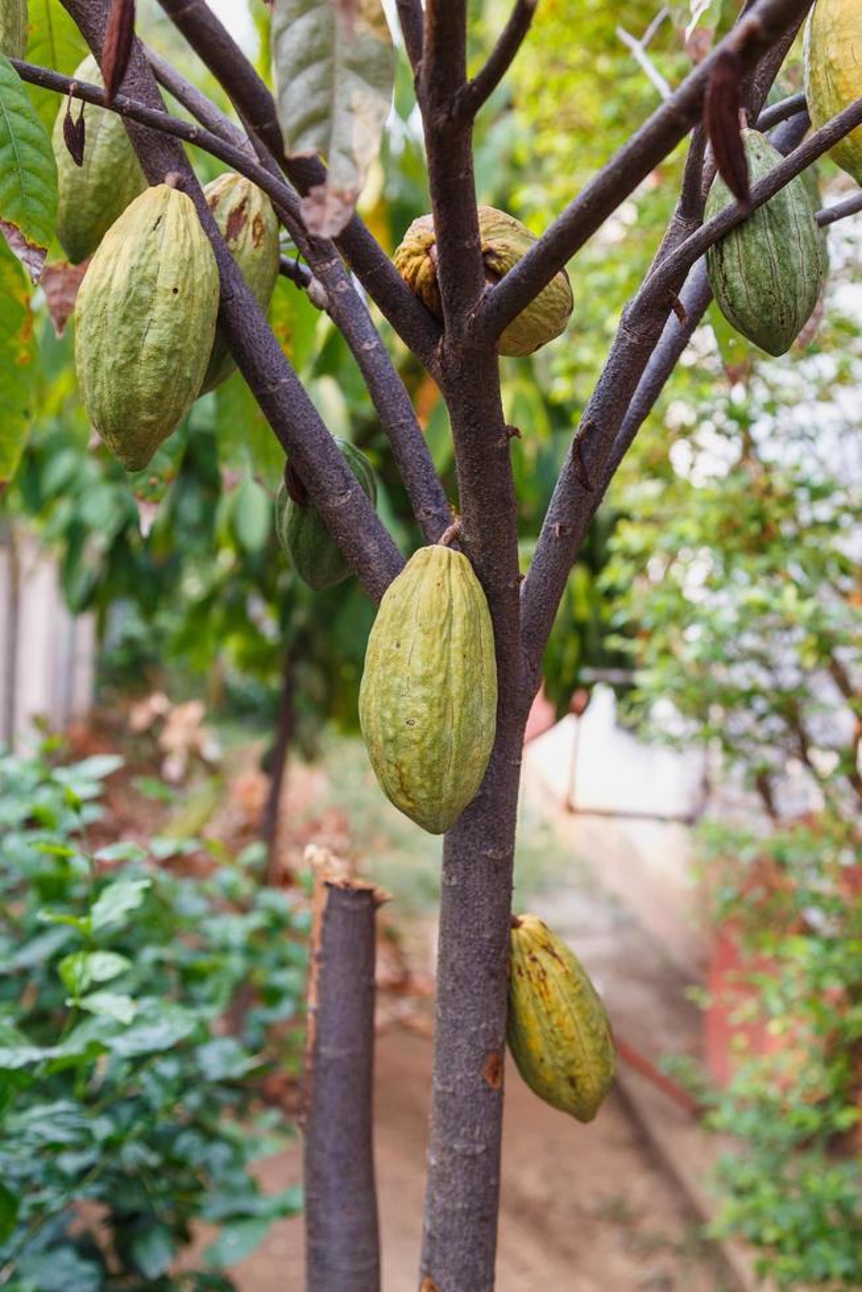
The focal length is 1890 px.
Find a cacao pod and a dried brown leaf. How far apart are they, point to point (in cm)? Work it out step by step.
Cacao pod: pixel (430, 688), depth ≈ 113.0 cm
Dried brown leaf: pixel (728, 124), depth ≈ 95.5 cm
Offset in the image plane ≈ 32.6 cm
Depth offset = 113.0 - 95.5 = 17.5 cm
Distance = sqrt(offset in the image plane^2 + depth offset^2) = sqrt(32.6^2 + 17.5^2) = 37.0 cm
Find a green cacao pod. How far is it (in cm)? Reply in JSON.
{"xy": [146, 324], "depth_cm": 114.1}
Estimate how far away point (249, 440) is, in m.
1.597
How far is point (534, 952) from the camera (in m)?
1.306
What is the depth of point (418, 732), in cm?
112.7
